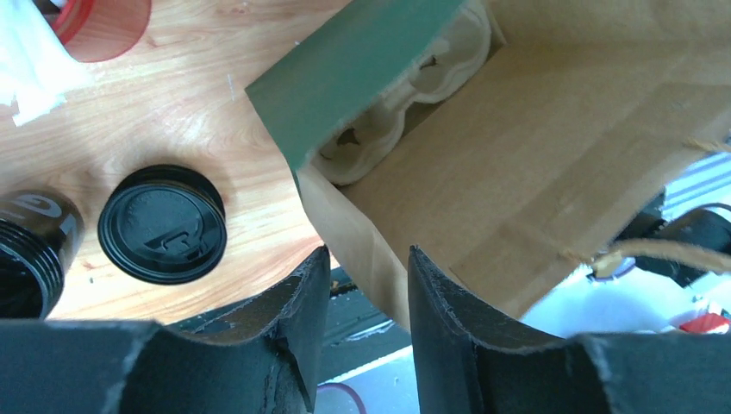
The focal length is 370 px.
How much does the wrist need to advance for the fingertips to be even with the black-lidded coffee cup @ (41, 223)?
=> 0.070 m
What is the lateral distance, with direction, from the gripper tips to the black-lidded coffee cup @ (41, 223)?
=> 0.225 m left
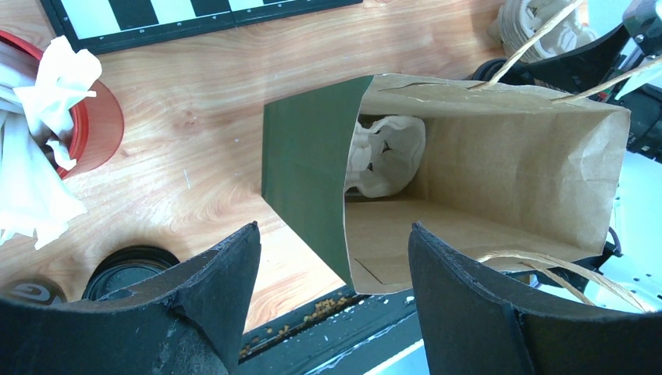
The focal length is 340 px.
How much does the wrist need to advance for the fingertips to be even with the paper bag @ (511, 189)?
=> 0.121 m
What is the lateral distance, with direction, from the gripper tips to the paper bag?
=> 0.167 m right
